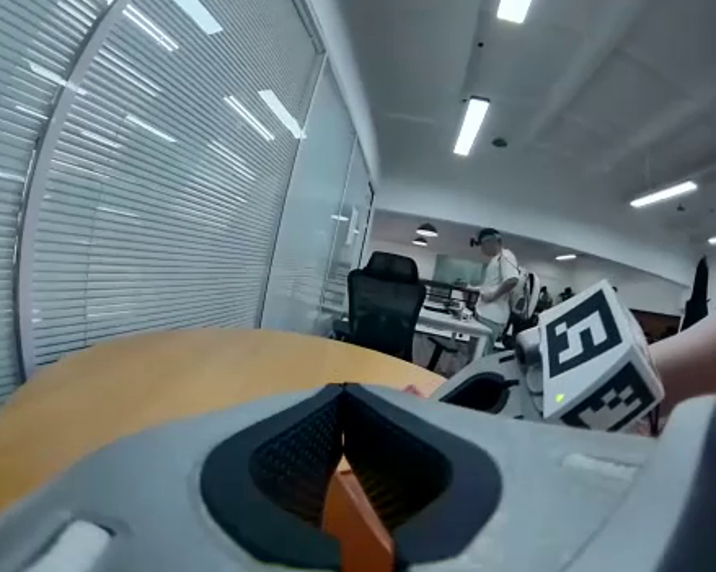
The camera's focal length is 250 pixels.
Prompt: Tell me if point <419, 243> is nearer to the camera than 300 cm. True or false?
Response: false

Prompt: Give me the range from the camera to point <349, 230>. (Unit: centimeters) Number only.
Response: 308

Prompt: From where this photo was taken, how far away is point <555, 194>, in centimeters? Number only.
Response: 390

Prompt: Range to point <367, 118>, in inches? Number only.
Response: 105

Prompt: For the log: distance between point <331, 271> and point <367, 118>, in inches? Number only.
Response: 78

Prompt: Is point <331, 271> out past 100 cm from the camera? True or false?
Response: true

